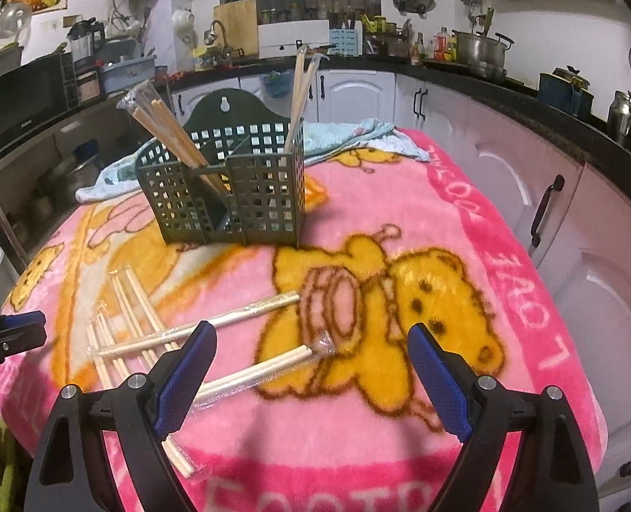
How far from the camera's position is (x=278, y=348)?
0.197 m

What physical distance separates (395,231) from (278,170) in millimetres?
150

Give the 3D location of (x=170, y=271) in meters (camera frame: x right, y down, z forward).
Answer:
(-0.157, 0.017, 0.262)

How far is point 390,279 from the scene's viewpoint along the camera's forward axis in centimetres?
24.5

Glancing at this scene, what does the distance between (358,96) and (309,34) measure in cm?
74.3

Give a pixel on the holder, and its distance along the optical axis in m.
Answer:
[231,195], 0.249 m

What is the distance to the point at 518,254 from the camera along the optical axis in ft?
0.851

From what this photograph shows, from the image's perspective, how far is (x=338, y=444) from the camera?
140 mm

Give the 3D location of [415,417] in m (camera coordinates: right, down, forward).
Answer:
(0.068, 0.109, 0.149)

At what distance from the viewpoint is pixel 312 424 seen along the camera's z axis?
151 mm

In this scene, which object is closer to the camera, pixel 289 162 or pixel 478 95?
pixel 289 162

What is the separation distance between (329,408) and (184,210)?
9.46 inches

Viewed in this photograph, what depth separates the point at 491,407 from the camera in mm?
56

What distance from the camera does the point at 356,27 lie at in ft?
4.289

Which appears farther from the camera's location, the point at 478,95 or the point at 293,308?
the point at 478,95

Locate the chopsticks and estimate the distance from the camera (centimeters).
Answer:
(249, 370), 17.6 centimeters

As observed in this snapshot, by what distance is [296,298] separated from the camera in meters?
0.231

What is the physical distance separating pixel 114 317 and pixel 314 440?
224mm

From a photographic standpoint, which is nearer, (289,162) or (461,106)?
(289,162)
